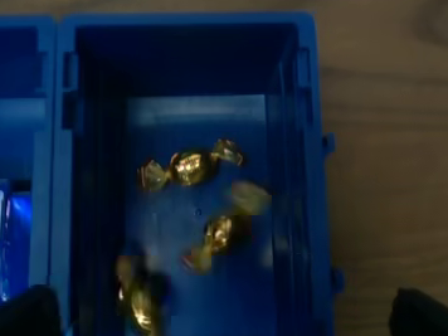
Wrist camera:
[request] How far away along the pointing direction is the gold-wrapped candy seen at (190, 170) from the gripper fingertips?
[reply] 11.8 cm
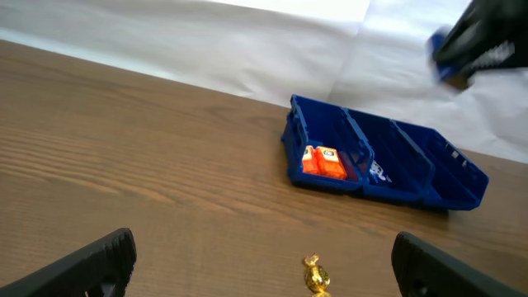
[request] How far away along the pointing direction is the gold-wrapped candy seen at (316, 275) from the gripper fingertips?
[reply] 11.5 cm
